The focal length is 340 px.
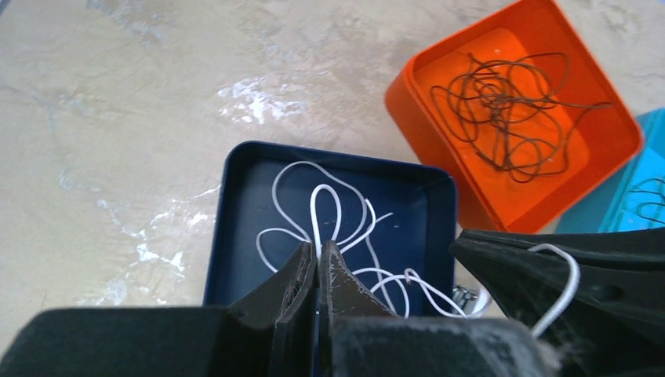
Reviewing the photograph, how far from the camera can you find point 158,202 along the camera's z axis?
283mm

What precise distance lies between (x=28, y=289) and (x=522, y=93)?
1.607 feet

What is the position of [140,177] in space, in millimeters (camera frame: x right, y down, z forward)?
(-167, -12, 284)

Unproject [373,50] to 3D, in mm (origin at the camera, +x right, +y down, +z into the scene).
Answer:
(37, -144, 344)

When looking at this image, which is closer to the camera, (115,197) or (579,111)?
(115,197)

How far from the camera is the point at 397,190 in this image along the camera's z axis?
322 mm

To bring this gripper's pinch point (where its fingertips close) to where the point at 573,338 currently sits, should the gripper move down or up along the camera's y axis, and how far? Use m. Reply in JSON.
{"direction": "down", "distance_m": 0.036}

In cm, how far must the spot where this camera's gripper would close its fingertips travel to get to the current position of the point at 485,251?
8.3

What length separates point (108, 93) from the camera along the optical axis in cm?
28.9

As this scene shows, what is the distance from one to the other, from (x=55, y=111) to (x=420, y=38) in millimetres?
347

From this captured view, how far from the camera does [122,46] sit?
0.30m

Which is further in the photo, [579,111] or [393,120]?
[579,111]

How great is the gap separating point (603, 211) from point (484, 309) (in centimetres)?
14.6

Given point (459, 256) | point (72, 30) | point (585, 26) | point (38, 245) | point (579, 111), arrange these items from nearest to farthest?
1. point (459, 256)
2. point (38, 245)
3. point (72, 30)
4. point (579, 111)
5. point (585, 26)

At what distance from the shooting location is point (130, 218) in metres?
0.28

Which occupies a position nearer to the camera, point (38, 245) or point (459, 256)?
point (459, 256)

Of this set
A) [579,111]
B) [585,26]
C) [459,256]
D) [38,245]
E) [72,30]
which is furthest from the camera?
[585,26]

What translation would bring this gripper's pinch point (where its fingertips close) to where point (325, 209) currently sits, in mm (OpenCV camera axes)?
(-4, -9, 158)

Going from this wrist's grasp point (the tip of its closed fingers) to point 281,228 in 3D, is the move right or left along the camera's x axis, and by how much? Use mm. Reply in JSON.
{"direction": "left", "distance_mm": 41}

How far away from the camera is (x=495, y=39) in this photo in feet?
1.21

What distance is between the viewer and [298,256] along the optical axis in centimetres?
11.8

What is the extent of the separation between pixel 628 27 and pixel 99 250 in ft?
2.05

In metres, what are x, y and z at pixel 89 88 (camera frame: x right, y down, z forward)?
(-0.214, -0.089, 0.287)

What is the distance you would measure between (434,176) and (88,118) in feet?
0.98

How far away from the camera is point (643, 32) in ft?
1.38

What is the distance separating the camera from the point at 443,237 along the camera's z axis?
0.28m

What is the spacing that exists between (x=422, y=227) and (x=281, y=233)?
0.436 ft
